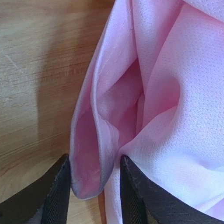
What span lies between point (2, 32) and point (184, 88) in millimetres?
82

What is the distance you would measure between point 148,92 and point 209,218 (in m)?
0.08

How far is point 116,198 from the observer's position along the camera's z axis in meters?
0.16

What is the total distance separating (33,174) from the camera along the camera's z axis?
0.471 ft

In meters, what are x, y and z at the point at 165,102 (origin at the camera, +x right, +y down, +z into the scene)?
(0.025, -0.004, 0.136)

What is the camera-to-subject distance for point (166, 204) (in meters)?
0.08

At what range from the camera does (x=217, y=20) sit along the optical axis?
0.12 metres

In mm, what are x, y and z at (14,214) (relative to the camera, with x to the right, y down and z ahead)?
(-26, 27, 71)

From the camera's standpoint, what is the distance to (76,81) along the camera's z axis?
151 millimetres

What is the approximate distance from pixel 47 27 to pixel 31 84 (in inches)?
1.10

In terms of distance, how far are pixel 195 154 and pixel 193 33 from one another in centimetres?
5.3

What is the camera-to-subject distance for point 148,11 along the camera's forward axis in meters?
0.13

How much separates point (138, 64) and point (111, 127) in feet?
0.12

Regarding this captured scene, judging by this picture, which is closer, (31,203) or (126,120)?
(31,203)

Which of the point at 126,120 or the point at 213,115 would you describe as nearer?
the point at 213,115

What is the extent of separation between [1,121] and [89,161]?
0.166 feet

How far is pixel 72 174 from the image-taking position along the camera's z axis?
14.4 centimetres

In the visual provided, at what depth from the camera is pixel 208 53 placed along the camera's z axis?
0.398 ft

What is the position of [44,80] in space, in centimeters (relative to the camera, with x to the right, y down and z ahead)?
(-3.3, -1.5, 13.9)

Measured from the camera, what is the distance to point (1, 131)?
0.423 feet

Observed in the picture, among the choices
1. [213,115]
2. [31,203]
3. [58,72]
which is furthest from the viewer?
[58,72]

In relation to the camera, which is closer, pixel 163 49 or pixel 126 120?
pixel 163 49

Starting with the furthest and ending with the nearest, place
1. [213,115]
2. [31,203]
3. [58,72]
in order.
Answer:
[58,72]
[213,115]
[31,203]
